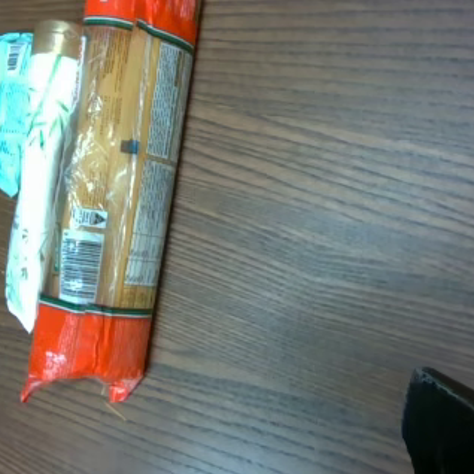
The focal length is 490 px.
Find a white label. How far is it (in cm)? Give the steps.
Location: (152, 209)
Edges: (140, 284), (160, 162)
Apparent span = √((160 − 140)² + (284 − 162)²) = 124 px
Physical span ≈ 8.1 cm
Distance = focal length × physical span / apparent span = 490 × 8.1 / 124 = 32.0 cm
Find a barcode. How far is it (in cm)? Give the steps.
Location: (79, 242)
Edges: (75, 301), (84, 232)
Apparent span = √((84 − 75)² + (301 − 232)²) = 70 px
Physical span ≈ 4.3 cm
Distance = focal length × physical span / apparent span = 490 × 4.3 / 70 = 30.1 cm
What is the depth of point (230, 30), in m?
0.336
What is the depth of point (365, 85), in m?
0.300
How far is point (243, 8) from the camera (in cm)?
33.4
